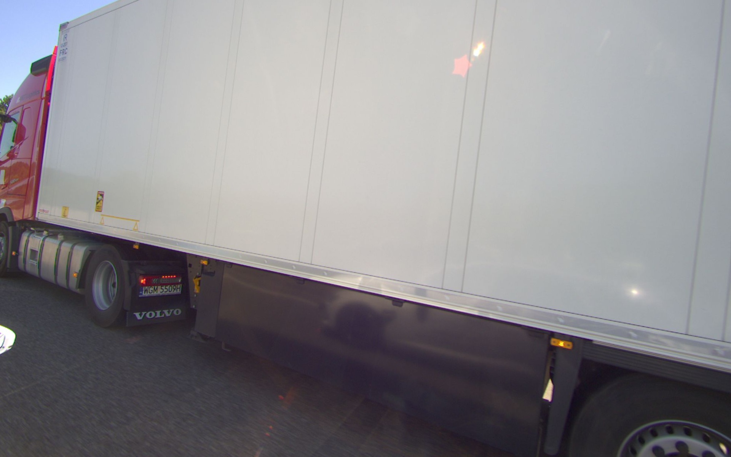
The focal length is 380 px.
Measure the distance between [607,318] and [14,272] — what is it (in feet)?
26.7

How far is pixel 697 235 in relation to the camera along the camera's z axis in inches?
73.3

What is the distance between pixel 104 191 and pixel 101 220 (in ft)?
1.15

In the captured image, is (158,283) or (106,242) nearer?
(158,283)

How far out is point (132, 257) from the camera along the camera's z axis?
4.60 meters

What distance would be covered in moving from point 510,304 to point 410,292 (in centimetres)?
59

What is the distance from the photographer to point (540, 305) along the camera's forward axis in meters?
2.08

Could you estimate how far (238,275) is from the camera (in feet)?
14.5

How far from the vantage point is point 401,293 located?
95.5 inches

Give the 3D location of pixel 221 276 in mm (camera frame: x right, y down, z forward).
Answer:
(-1624, 406, 4194)

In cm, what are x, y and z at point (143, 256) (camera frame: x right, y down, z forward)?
(-280, 22, 470)

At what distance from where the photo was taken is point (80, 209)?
496 cm

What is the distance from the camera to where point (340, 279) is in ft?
8.97

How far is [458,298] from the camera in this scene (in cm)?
220

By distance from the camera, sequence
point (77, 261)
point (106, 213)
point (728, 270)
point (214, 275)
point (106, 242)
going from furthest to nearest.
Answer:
1. point (106, 242)
2. point (77, 261)
3. point (106, 213)
4. point (214, 275)
5. point (728, 270)

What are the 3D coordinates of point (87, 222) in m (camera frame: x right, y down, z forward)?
(-3.59, -0.19, 4.82)

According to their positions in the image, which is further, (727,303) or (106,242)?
(106,242)

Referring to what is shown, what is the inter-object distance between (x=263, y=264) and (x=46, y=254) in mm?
4718

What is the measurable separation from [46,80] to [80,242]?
313cm

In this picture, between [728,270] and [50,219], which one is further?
[50,219]

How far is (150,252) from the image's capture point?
215 inches

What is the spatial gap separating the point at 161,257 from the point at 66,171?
71.4 inches

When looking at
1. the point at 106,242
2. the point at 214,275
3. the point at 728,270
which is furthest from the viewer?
the point at 106,242
